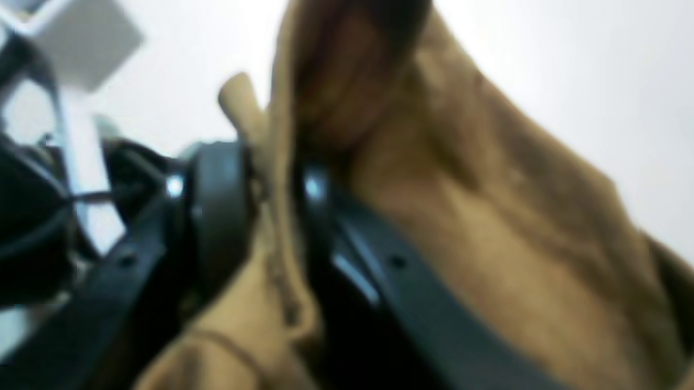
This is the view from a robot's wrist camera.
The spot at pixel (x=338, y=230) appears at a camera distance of 94 mm.
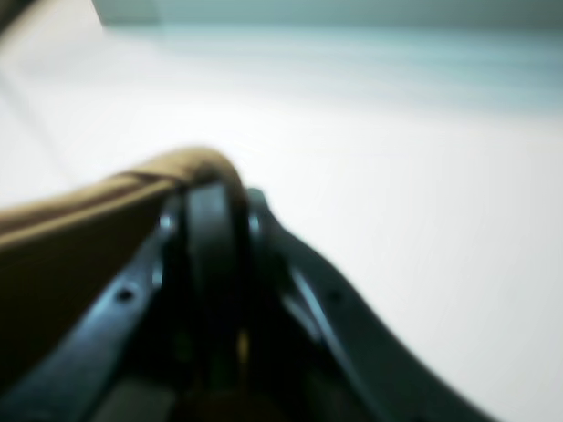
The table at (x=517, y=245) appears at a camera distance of 364 mm.
